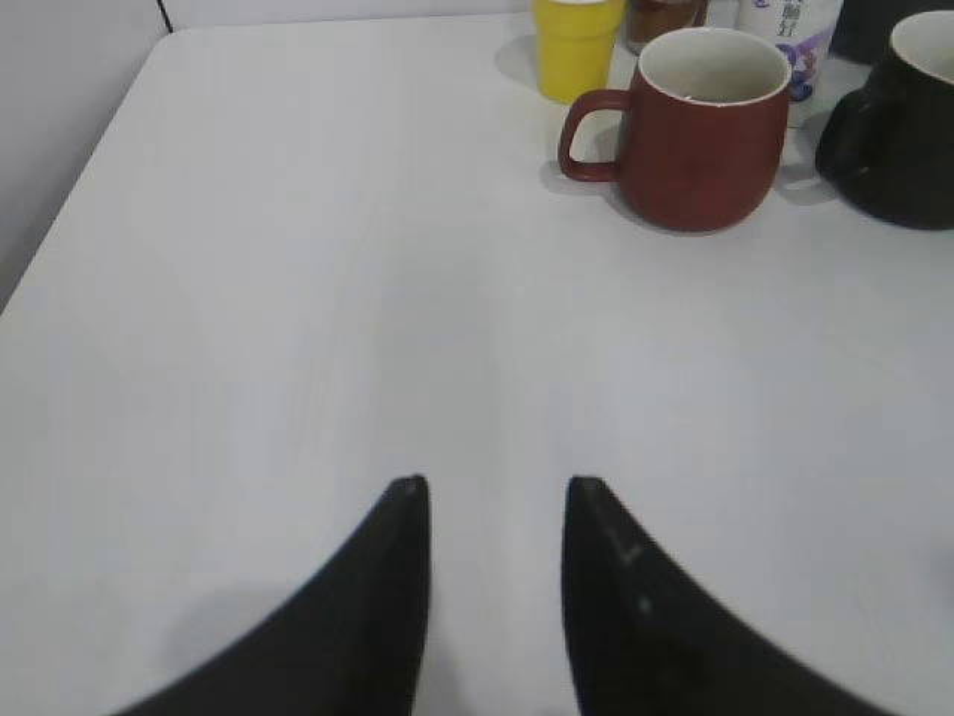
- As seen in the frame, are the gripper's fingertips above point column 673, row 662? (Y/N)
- Y.
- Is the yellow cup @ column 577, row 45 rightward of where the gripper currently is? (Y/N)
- Y
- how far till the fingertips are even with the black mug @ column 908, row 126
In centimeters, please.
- 29 cm forward.
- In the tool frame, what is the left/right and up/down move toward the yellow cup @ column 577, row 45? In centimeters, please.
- Shift 6 cm right and 8 cm up.
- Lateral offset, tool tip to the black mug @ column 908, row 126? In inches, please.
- Approximately 8 in right.
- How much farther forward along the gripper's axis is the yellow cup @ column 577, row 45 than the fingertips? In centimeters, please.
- Roughly 41 cm.
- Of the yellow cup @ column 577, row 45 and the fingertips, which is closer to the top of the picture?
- The yellow cup @ column 577, row 45 is nearer the top of the picture than the fingertips.
